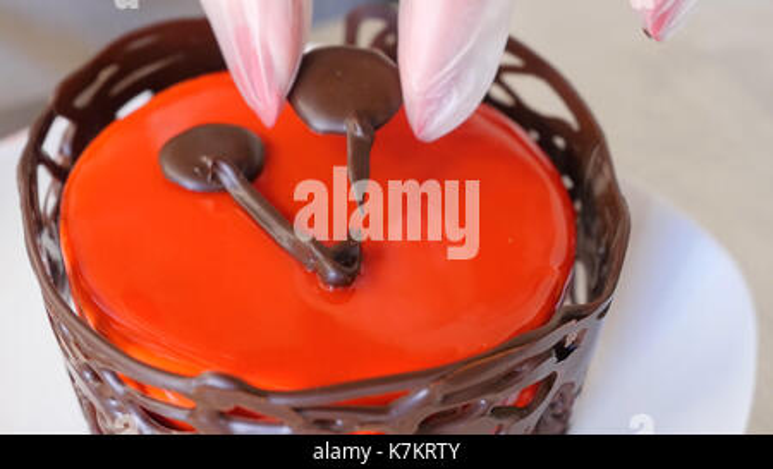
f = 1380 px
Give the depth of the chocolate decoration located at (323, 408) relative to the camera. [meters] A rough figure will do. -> Approximately 0.24 m.
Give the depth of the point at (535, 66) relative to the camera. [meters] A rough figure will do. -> Approximately 0.31 m.
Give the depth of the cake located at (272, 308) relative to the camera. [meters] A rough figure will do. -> Approximately 0.26 m.
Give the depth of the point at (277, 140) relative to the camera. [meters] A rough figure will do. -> Approximately 0.28 m.
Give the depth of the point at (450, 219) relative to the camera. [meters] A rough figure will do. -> Approximately 0.27 m.
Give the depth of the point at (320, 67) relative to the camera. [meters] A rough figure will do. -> Approximately 0.28 m.
